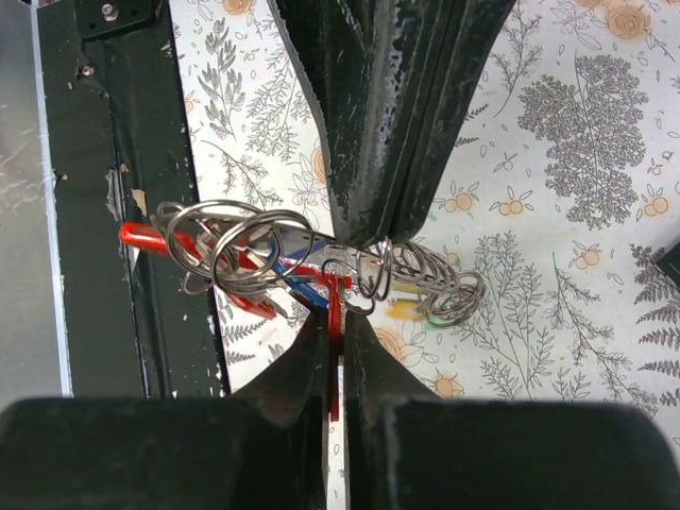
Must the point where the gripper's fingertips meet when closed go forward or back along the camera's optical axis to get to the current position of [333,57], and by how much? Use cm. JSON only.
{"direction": "back", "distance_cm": 4.4}

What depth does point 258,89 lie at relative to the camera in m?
0.374

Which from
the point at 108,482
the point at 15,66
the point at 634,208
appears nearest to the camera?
the point at 108,482

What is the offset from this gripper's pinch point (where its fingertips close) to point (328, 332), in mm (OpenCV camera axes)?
(-2, 0, -31)

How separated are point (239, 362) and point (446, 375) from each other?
0.149 m

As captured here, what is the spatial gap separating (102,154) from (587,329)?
39.4 centimetres

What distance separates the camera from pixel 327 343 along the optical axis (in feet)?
0.361

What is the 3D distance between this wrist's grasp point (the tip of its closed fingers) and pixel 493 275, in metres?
0.204

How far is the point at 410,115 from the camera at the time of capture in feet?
0.271

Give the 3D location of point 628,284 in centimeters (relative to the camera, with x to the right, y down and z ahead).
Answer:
(19.5, 2.0, 30.8)

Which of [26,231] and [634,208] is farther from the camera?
[26,231]

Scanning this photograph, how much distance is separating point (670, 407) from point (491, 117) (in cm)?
23.0

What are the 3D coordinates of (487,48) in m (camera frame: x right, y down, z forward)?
(0.026, -0.036, 0.081)

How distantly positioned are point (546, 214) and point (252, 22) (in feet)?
0.927

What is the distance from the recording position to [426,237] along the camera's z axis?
0.333 m

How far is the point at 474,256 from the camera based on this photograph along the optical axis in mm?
326

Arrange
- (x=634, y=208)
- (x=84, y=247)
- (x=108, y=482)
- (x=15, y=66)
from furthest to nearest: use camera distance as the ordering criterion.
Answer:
1. (x=15, y=66)
2. (x=84, y=247)
3. (x=634, y=208)
4. (x=108, y=482)

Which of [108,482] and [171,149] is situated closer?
[108,482]

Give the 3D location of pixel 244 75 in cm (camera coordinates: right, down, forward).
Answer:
(-7.8, -14.7, 37.8)

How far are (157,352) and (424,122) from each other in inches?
12.55

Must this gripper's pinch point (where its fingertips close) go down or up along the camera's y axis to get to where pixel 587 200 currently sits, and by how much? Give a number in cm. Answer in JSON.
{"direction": "up", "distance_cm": 5.8}

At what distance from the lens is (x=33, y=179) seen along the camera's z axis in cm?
38.7

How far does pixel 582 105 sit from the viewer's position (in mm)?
334

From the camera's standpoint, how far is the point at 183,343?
34.4 centimetres

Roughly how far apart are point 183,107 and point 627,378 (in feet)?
1.271

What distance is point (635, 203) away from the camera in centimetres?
31.7

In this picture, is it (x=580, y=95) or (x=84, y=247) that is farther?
(x=84, y=247)
